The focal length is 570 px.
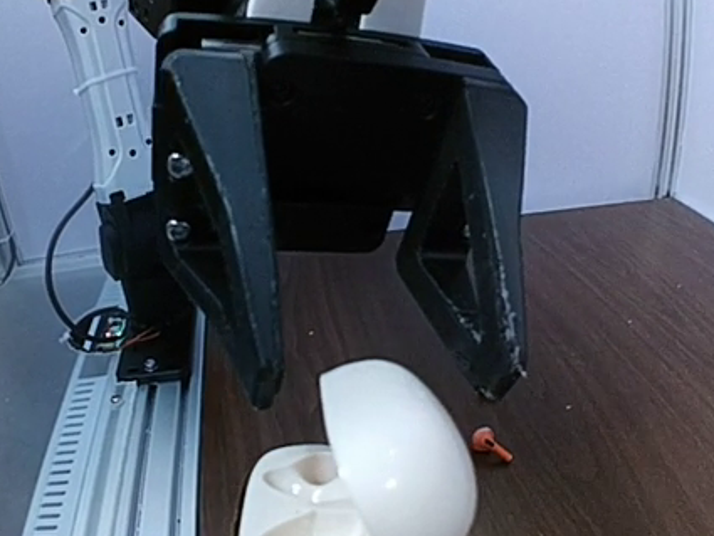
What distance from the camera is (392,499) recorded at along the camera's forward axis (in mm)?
65

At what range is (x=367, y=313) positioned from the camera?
1.848 feet

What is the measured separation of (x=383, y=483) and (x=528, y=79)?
2.507ft

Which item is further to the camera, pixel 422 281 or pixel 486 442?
pixel 486 442

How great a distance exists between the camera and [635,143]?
32.02 inches

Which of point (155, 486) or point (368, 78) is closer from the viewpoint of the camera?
point (368, 78)

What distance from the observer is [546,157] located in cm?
79.4

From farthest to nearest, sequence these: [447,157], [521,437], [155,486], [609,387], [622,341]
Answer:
[622,341] → [609,387] → [521,437] → [155,486] → [447,157]

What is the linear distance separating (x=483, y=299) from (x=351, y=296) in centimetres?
47.1

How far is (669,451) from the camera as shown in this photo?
0.37 m

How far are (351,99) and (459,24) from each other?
0.62m

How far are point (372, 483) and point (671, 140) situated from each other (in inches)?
36.57

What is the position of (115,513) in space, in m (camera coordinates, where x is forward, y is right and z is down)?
(0.342, -0.164, 0.169)

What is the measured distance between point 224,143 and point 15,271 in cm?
71.5

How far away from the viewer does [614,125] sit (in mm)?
792

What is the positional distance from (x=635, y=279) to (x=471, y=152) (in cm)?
54.5

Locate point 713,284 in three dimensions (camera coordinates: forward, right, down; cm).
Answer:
(57.3, 41.3, 1.7)

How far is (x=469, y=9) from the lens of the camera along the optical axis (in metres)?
0.68

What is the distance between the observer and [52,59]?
599 millimetres

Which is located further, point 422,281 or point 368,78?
point 422,281

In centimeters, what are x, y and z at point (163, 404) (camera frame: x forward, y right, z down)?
(44.7, -16.0, 11.4)

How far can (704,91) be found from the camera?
0.72 m

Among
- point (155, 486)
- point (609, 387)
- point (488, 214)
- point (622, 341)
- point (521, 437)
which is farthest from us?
point (622, 341)
